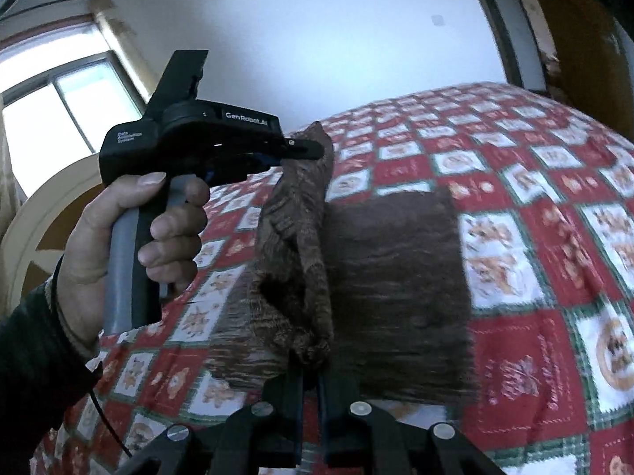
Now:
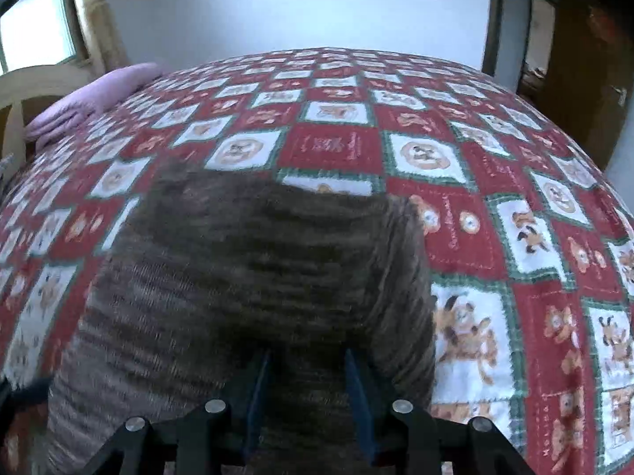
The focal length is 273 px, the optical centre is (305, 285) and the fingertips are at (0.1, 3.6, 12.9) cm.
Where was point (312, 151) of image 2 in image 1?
[391, 175]
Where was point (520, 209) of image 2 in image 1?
[518, 170]
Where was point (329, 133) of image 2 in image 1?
[398, 163]
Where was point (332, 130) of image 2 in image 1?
[399, 161]
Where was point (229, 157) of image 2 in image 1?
[342, 189]
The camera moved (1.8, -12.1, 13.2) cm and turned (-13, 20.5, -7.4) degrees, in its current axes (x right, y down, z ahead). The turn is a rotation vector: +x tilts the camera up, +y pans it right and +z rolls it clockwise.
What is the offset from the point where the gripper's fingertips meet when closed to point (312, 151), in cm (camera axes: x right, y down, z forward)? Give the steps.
Same point in image 1: (391, 175)
Lens distortion: large, but it mostly cancels out here
With the camera's turn undone = (391, 175) rotated by (13, -20.5, 7.4) degrees = (313, 110)
Parallax in y = 110 - 151 = -41 px
Pixels from centre = 110 - 285 = -175 px
Depth = (focal length × move down - pixels from centre × move ahead) / parallax = (273 × (-12.1) - (-175) × 13.2) / (-41) = (-3303.3 - (-2310)) / (-41) = -993.3 / (-41) = 24.2 cm
Right of the camera ≈ 0.7 cm
Down from the camera ≈ -13.0 cm
From the fingertips = (right, down, depth) - fingertips = (0.7, -13.0, 24.2) - (0.1, 3.6, 12.9) = (0.6, -16.6, 11.3) cm
If I closed now, would that point be between the fingertips? no
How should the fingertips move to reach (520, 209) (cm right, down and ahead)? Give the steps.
Same point in image 1: (518, 170)
Lens distortion: too large to triangulate
Depth ≈ 17.7 cm
Right of the camera ≈ 18.8 cm
Down from the camera ≈ -6.7 cm
From the fingertips = (right, down, depth) - fingertips = (18.8, -6.7, 17.7) - (0.1, 3.6, 12.9) = (18.7, -10.3, 4.8) cm
If I closed now, would that point be between the fingertips? no
